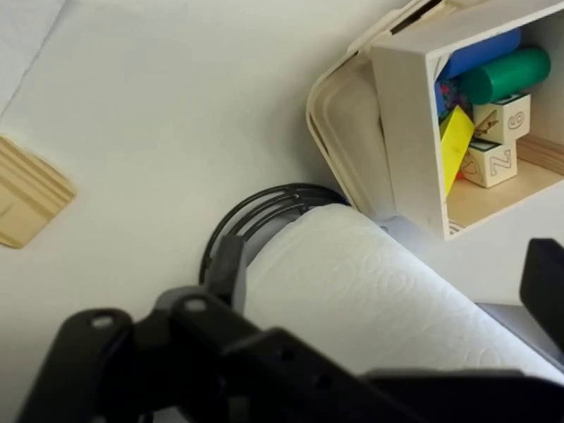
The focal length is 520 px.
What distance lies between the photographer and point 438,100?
362mm

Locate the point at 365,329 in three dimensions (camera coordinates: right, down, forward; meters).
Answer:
(0.049, 0.069, 0.302)

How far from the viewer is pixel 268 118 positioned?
0.413m

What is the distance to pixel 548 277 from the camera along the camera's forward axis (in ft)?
0.474

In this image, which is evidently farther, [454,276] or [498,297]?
[498,297]

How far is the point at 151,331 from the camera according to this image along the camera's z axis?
11.4cm

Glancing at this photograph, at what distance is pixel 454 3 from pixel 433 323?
24.9 cm

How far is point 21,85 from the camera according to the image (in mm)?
333

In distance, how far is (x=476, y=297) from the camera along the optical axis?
605mm

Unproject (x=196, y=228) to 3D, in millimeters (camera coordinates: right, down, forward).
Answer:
(-70, 14, 424)

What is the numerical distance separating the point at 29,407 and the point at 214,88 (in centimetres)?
32.4

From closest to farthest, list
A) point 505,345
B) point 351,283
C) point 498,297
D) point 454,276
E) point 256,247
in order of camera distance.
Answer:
point 505,345, point 351,283, point 256,247, point 454,276, point 498,297

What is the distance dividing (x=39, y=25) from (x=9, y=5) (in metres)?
0.018

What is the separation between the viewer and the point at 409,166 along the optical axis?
1.183ft

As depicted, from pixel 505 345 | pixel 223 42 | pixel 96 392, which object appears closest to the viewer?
pixel 96 392

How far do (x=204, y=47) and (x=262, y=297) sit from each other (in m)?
0.184

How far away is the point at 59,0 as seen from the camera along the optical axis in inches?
12.64

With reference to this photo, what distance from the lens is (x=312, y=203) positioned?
44.1cm

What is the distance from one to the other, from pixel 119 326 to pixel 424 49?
257mm

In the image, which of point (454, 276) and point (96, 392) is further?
point (454, 276)

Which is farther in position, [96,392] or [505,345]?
[505,345]

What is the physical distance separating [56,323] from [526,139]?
40.2 centimetres

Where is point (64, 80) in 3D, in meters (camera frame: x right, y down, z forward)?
(-0.144, -0.086, 0.341)
